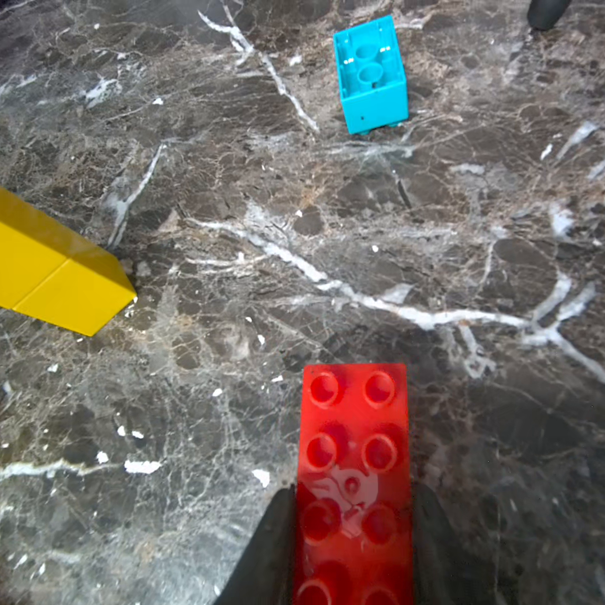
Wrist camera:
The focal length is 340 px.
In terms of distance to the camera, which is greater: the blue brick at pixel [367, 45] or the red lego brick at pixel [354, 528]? the blue brick
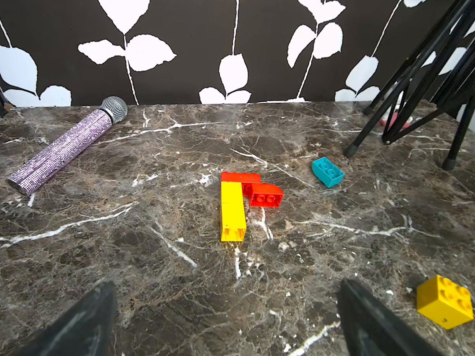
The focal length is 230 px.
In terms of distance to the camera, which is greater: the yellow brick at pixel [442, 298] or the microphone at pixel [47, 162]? the microphone
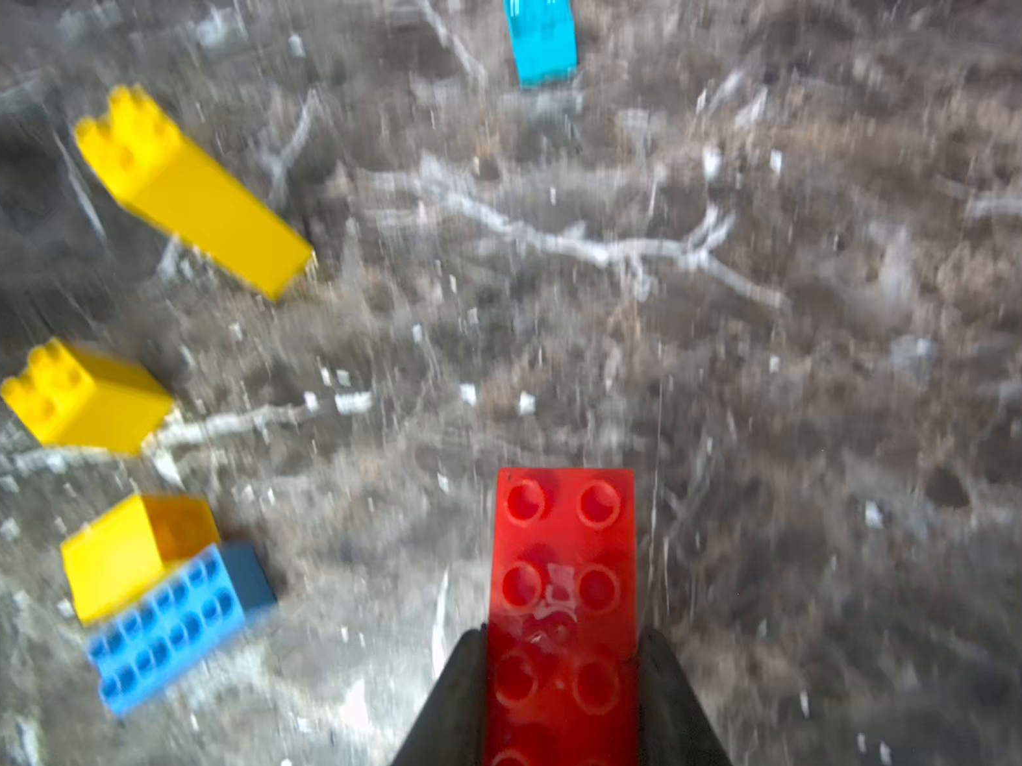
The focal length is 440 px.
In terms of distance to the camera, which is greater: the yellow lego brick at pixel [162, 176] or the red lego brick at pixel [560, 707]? the yellow lego brick
